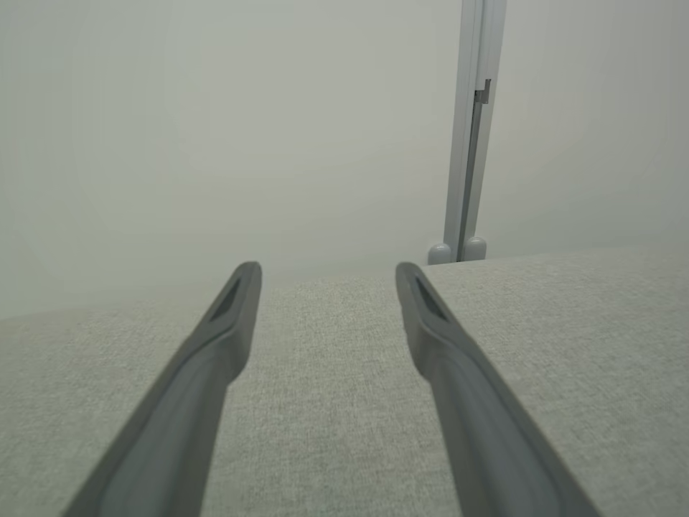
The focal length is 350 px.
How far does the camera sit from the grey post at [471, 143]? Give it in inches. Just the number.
21.4
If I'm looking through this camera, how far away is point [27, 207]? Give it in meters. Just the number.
0.506
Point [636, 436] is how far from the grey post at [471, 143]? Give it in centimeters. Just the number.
47.4
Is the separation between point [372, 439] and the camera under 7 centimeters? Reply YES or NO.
NO
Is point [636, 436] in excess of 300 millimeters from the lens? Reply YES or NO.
NO
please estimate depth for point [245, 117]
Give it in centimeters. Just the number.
48.2
